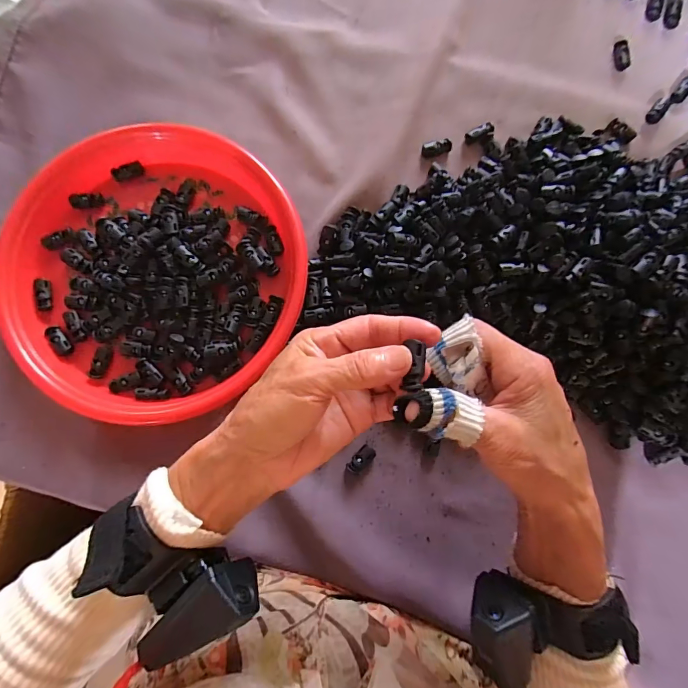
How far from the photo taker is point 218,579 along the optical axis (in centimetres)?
20.3

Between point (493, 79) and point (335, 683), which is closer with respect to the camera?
point (335, 683)

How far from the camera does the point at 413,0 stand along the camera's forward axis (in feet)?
1.281

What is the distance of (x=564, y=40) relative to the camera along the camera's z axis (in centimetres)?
39.4

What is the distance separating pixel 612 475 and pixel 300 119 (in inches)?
17.15

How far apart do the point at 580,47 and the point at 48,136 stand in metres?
0.533

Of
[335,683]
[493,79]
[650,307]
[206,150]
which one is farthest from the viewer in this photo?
[493,79]

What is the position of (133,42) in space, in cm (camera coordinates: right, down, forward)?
(-20.2, -28.9, 36.7)

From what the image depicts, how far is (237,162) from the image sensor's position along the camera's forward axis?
34.6 cm

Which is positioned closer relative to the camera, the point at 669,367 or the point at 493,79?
the point at 669,367

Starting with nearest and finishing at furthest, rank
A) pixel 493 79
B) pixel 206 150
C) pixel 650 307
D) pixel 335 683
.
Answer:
pixel 335 683
pixel 650 307
pixel 206 150
pixel 493 79

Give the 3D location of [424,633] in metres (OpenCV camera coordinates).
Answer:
(0.065, 0.231, 0.308)

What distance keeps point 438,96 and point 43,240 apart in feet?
1.287

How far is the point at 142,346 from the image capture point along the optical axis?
1.094 ft

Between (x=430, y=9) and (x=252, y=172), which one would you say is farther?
(x=430, y=9)

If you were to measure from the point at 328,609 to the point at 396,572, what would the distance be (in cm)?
6.4

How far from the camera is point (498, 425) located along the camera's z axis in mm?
194

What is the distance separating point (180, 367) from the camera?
1.091 feet

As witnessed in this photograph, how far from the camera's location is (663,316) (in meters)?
0.303

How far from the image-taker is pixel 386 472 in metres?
0.336

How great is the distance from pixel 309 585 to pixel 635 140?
0.509 metres

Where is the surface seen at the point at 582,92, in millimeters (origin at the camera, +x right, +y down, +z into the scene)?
(239, -253, 384)

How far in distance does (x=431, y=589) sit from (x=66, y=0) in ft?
2.084
